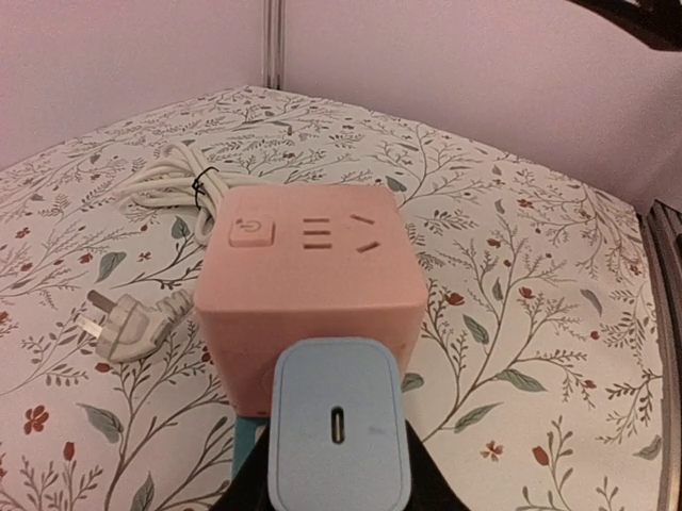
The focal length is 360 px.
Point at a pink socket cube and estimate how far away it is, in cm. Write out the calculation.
Pixel: (306, 261)
Edge pixels: (198, 318), (412, 252)
Size in pixels = √((412 − 198)² + (318 − 252)²) = 224 px
True size ≈ 5.8 cm
Distance = focal length × true size ÷ size in pixels = 360 × 5.8 ÷ 224 = 9.3 cm
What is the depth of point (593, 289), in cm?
23.1
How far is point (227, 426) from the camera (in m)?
0.14
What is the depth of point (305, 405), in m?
0.07
